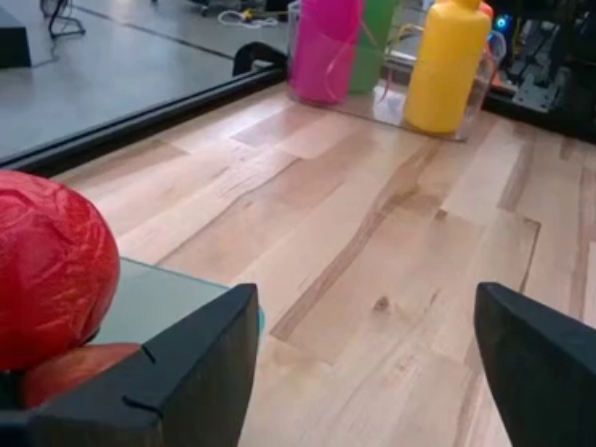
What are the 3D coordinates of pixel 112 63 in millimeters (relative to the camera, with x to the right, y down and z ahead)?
(-1090, -948, 3093)

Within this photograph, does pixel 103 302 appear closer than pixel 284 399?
Yes

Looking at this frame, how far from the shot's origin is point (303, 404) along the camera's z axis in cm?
28.0

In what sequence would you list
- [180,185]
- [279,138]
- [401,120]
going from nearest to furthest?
[180,185], [279,138], [401,120]

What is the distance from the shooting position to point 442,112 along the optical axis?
60.3cm

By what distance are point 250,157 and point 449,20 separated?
267 mm

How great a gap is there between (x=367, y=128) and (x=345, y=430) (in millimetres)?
411

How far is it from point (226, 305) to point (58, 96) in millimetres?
2847

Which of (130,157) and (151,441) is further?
(130,157)

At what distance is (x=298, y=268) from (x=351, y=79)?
14.39 inches

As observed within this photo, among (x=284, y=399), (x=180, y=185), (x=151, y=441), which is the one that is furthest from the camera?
(x=180, y=185)

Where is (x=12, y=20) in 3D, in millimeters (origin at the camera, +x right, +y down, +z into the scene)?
(-1585, -1131, 2916)

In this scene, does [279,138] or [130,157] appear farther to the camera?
[279,138]

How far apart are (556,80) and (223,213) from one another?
0.534 meters

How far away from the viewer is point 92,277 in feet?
0.718

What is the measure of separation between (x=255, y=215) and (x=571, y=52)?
496 millimetres

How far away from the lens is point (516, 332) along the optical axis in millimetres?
87

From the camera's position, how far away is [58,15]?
135.39 inches

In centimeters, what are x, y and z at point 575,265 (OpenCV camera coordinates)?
(23.5, 3.5, 42.6)

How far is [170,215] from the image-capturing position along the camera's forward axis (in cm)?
41.0

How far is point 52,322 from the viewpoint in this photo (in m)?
0.204

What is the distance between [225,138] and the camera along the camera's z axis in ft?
1.759

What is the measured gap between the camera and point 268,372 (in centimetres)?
29.5
